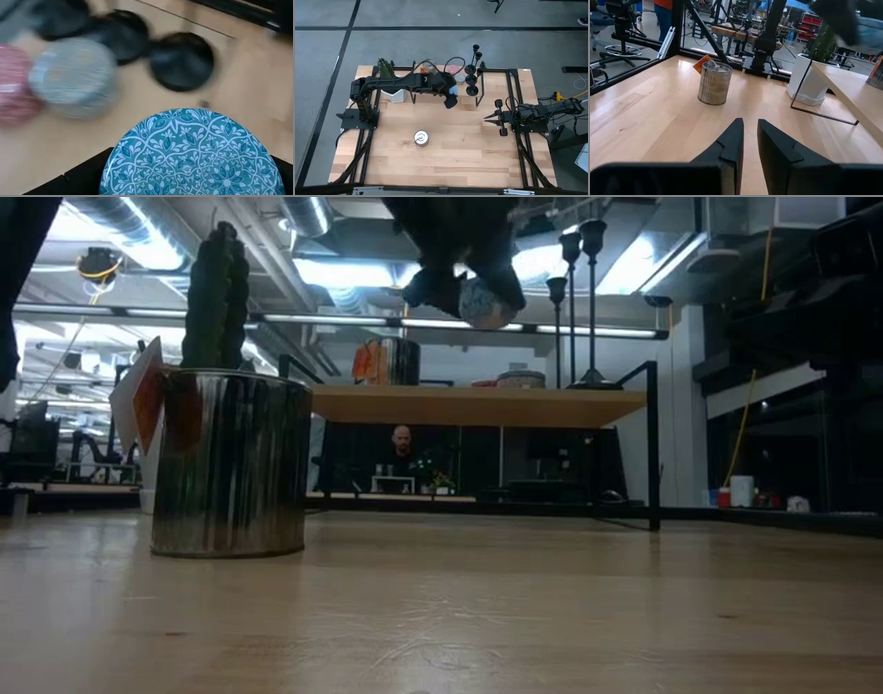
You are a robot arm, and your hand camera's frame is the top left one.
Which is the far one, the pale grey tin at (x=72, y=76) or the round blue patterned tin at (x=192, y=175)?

The pale grey tin.

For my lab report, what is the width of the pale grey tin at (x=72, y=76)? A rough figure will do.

Approximately 6 cm.

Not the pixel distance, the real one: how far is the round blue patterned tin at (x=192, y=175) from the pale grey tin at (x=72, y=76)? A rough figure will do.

Approximately 13 cm.

